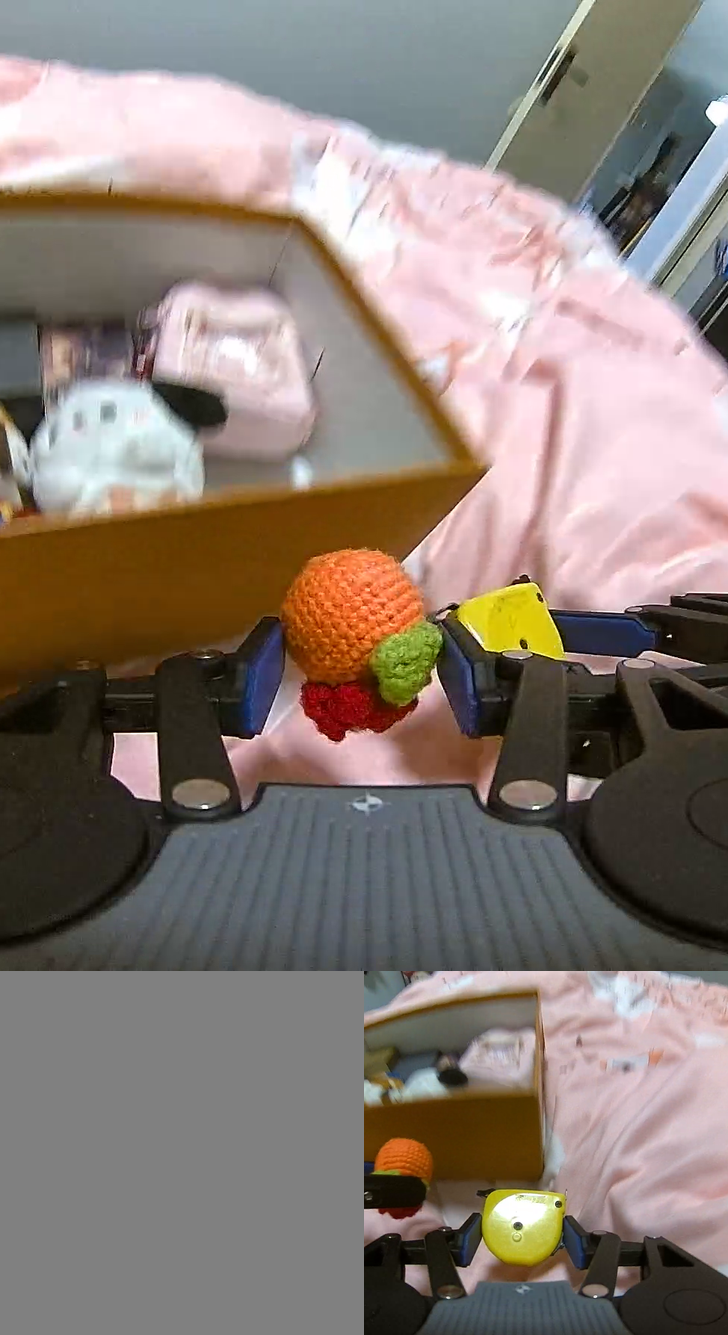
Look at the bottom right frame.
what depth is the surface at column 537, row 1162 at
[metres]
0.227 metres
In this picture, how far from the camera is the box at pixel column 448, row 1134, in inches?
7.5 inches
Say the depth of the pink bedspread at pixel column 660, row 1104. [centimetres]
17.6 centimetres
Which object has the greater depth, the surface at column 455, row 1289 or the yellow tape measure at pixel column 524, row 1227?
the yellow tape measure at pixel column 524, row 1227
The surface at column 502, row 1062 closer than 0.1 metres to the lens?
no
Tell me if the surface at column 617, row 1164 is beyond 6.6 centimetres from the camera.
yes
